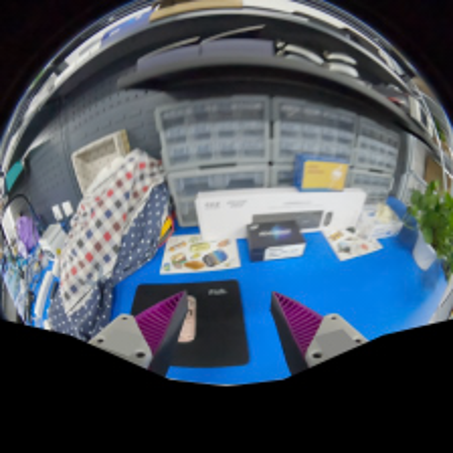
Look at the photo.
Width-wise, the black box near (267, 241) comes in at 94 millimeters.
The white box near (221, 213) lies at roughly 472 millimeters from the camera.
The black box near (267, 241) lies at roughly 434 millimeters from the camera.
